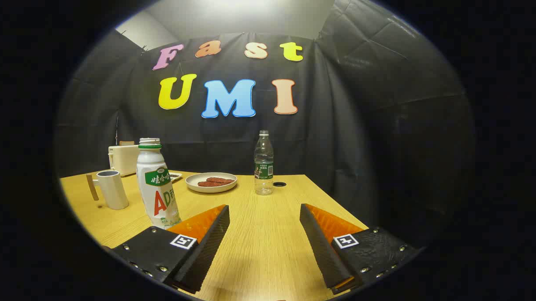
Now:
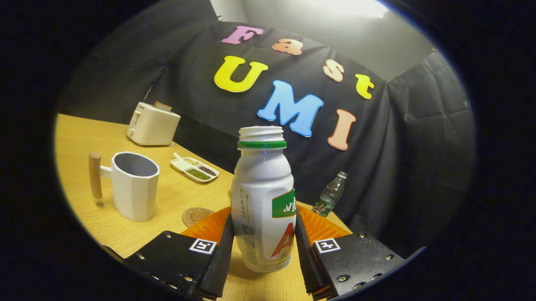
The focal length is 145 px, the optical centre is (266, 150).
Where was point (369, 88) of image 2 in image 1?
[298, 51]
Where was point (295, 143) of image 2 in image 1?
[245, 125]
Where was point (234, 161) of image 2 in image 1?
[204, 160]
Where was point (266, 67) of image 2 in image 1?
[195, 75]
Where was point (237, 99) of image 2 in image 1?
[182, 112]
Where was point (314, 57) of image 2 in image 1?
[235, 47]
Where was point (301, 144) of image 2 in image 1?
[250, 124]
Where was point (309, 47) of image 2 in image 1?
[227, 41]
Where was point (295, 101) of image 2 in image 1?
[229, 91]
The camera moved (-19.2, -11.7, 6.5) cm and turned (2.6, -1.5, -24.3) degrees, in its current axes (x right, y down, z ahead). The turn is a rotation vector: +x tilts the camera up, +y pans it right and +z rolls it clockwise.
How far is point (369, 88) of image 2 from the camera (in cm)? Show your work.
In image 1: (298, 51)
Lens distortion: too large to triangulate
Depth by eye ≈ 75.6 cm
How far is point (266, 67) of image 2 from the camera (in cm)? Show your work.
In image 1: (195, 75)
Lens distortion: too large to triangulate
Depth by eye ≈ 76.5 cm
